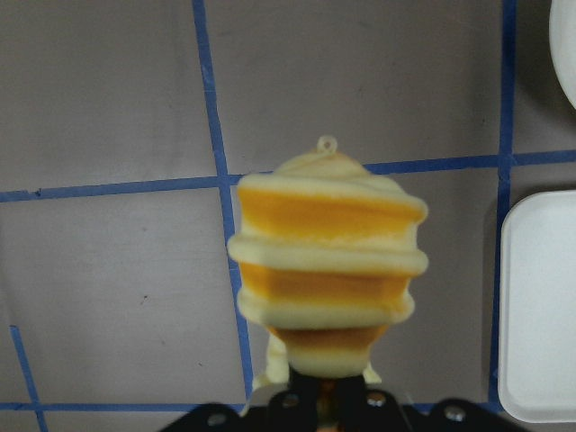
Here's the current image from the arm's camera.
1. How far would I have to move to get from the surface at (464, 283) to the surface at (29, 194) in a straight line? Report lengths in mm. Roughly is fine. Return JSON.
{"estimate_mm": 414}
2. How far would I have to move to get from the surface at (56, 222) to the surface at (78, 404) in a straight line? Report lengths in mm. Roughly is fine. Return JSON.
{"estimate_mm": 209}
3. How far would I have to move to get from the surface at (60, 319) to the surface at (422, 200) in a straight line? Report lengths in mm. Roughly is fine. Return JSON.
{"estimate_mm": 378}
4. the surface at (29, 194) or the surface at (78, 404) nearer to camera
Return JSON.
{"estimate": "surface at (29, 194)"}
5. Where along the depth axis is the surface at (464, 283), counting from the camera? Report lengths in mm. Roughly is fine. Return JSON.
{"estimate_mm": 376}
